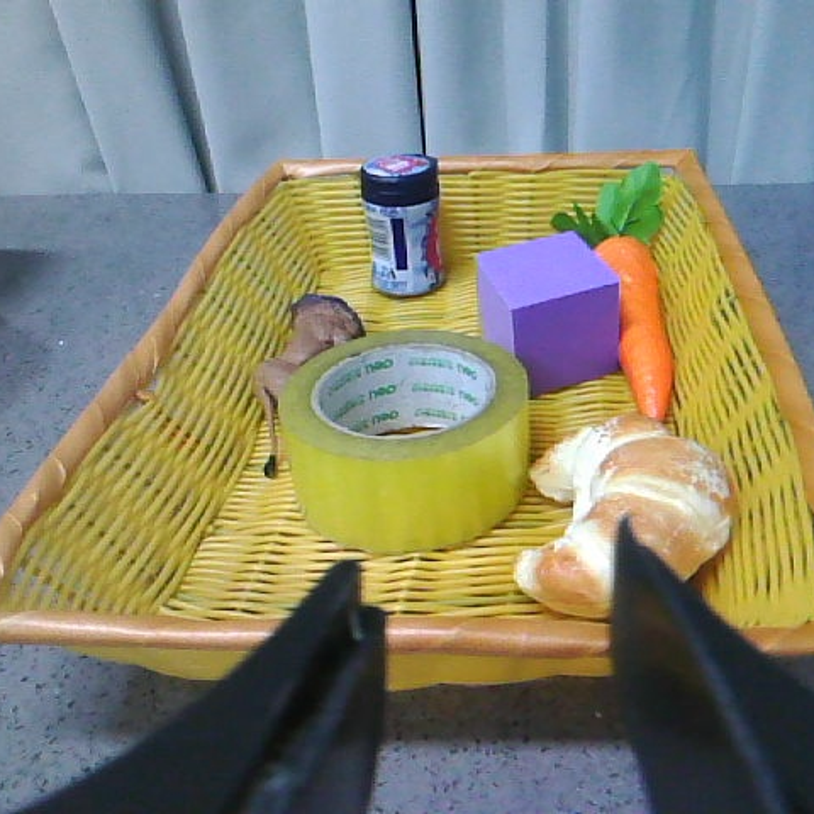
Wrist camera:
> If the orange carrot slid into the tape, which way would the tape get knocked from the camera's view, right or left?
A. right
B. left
B.
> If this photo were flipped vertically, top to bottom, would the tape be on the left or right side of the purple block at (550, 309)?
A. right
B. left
B.
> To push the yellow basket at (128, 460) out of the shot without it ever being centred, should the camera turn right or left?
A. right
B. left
A.
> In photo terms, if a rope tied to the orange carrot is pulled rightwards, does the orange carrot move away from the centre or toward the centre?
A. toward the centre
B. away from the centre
B.
